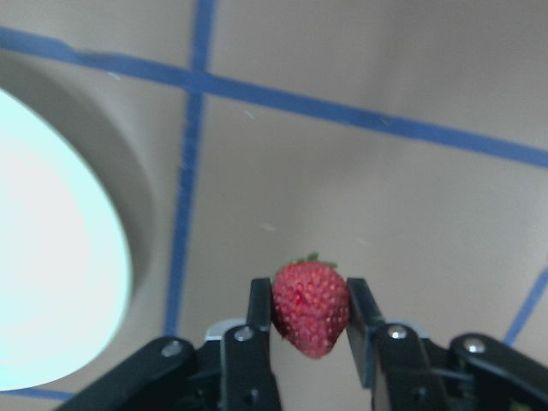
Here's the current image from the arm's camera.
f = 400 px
What width must the gripper clear to close on the small red strawberry? (Unit: cm)

around 3.0 centimeters

